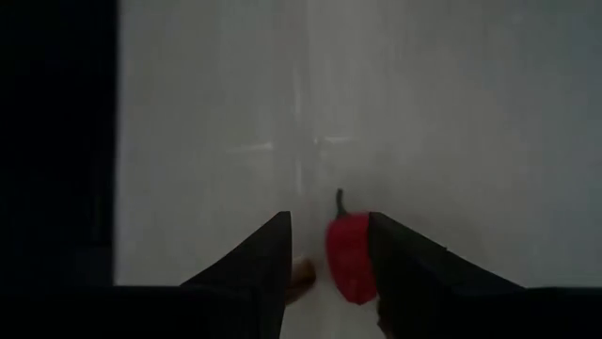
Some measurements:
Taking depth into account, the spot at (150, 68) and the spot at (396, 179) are 12 centimeters apart.
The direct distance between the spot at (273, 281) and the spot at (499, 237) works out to 9 centimeters.
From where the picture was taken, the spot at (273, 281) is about 7 centimeters away.
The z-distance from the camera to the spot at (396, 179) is 12 centimeters.
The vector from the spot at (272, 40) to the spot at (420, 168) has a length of 8 centimeters.
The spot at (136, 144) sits 14 centimeters from the camera.
